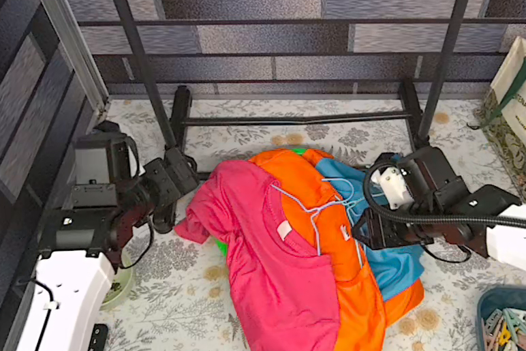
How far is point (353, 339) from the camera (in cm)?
75.8
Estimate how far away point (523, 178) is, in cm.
106.4
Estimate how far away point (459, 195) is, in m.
0.666
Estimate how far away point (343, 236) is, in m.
0.880
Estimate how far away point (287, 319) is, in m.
0.773
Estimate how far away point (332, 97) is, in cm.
124.7
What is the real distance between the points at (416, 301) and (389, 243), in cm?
16.3
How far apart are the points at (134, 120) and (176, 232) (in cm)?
34.3
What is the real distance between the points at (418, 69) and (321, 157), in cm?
39.3
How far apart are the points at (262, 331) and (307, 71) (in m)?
0.659
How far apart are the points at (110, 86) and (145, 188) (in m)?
0.689
